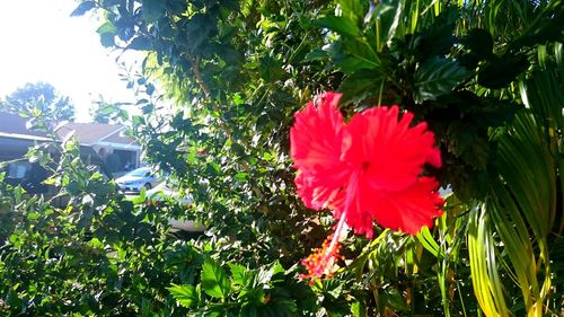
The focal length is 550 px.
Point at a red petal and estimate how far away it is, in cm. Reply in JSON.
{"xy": [318, 151], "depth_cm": 43.8}
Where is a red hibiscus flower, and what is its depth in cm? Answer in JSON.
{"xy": [362, 172], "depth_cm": 43.1}
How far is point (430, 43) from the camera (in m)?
0.500
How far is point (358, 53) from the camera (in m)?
0.495
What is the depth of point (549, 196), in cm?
61.5
